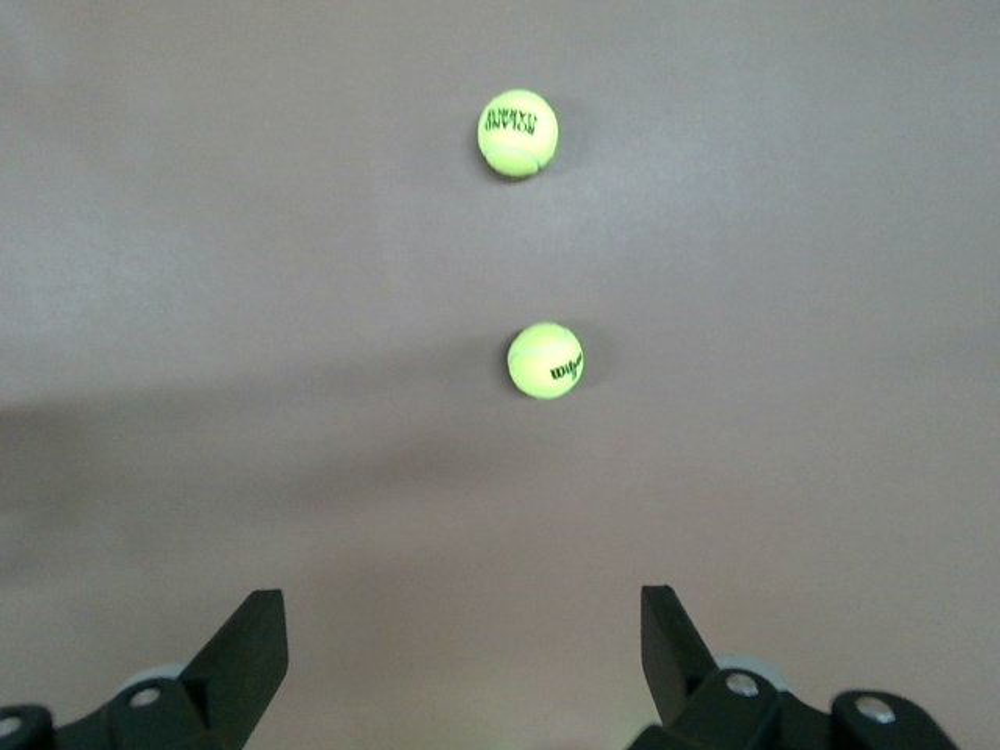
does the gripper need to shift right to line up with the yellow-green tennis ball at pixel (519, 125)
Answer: yes
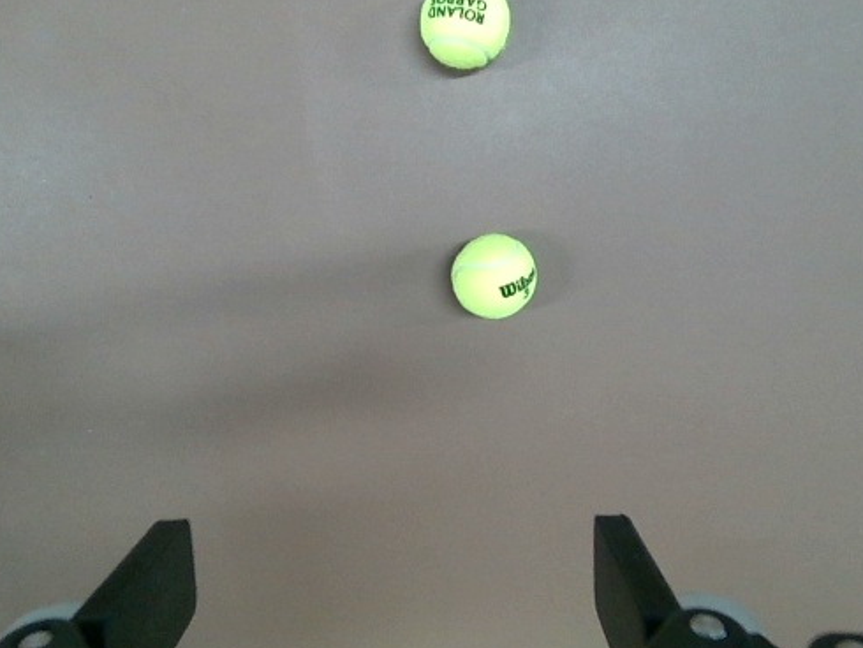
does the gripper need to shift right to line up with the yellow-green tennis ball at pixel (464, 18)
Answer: yes
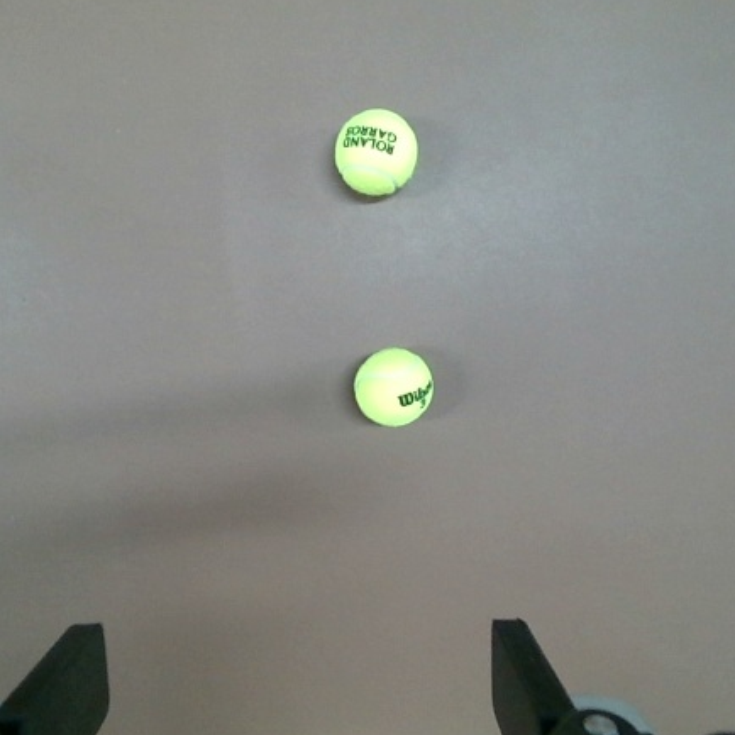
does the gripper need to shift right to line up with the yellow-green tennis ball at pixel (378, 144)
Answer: yes
